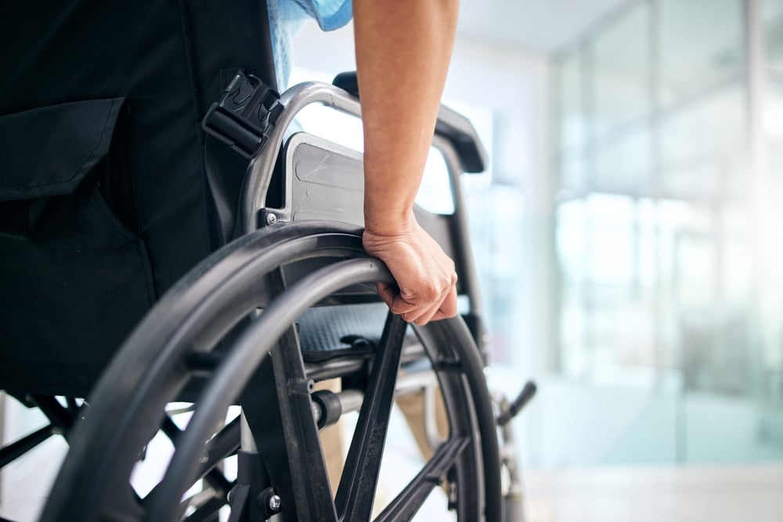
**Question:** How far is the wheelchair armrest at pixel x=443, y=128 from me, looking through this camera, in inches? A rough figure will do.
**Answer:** 36 in.

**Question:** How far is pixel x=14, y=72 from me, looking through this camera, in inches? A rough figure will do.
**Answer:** 28 in.

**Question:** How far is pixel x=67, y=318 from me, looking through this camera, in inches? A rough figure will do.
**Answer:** 28 in.

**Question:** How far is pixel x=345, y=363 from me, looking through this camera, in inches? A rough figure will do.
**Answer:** 29 in.

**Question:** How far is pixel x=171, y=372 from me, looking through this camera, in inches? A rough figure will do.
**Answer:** 18 in.

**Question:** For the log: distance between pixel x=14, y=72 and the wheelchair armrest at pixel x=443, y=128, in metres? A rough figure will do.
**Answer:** 0.46 m.

